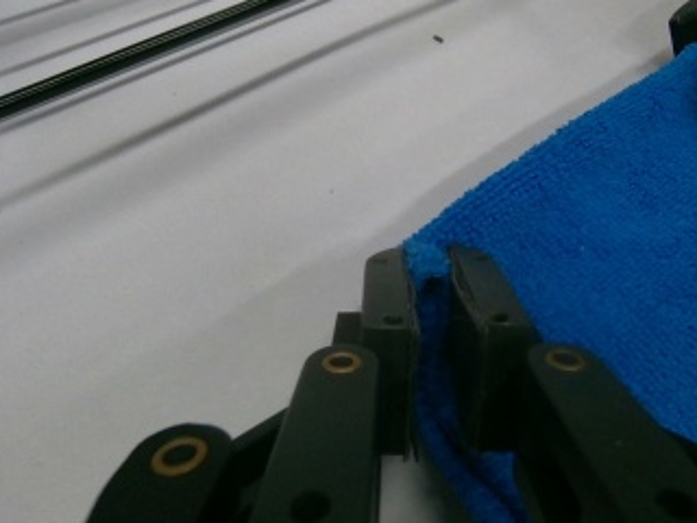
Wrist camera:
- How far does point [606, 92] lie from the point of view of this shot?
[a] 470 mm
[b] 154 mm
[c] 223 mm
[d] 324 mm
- [b] 154 mm
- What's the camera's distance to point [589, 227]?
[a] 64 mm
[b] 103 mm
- [b] 103 mm
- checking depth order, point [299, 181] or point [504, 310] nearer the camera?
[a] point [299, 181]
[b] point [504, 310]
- [b] point [504, 310]
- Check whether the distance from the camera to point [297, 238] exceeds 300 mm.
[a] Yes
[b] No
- [b] No
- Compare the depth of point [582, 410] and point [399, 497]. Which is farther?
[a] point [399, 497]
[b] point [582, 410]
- [a] point [399, 497]
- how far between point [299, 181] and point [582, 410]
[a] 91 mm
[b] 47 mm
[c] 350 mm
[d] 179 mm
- [a] 91 mm
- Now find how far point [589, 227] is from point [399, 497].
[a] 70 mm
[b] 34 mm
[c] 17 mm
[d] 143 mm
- [a] 70 mm
